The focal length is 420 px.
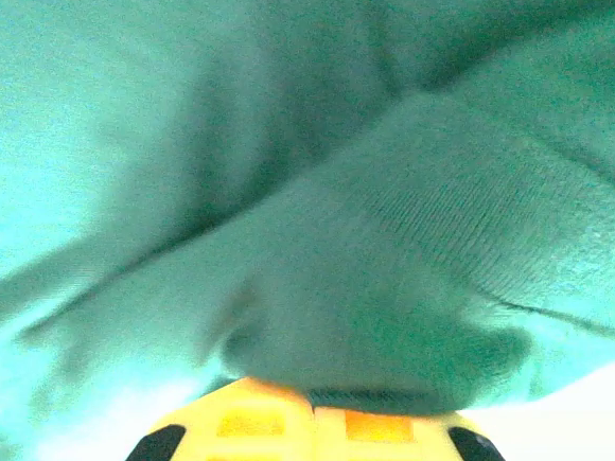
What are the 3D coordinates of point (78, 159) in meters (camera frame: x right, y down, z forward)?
(-0.060, -0.019, 0.110)

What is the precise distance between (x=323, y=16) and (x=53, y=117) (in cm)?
7.2

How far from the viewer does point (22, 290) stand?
0.128m

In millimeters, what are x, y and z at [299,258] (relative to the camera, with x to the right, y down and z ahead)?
(-2, 6, 87)

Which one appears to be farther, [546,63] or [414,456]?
[546,63]

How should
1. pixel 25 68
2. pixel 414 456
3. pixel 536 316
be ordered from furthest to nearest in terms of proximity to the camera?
1. pixel 25 68
2. pixel 536 316
3. pixel 414 456

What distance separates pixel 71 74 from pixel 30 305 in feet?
0.244

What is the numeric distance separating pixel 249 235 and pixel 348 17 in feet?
0.175

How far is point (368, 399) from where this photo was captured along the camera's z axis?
7.2cm

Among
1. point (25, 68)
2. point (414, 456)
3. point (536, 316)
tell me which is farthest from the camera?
point (25, 68)

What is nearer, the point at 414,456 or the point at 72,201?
the point at 414,456

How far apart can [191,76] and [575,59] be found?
82 millimetres

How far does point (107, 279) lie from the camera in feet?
0.409

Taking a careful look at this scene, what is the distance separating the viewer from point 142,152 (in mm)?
108

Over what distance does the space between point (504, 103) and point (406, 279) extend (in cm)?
4.0

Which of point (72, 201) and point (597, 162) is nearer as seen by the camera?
point (597, 162)

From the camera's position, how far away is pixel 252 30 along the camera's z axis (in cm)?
9.4

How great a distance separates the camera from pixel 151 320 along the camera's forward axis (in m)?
0.113

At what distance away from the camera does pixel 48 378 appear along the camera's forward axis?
0.451 ft

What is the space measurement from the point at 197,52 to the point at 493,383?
0.094 metres

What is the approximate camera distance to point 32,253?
0.123 meters

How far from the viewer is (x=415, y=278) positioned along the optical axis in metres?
0.078

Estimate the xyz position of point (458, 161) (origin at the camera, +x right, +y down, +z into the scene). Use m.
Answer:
(0.029, -0.013, 0.080)
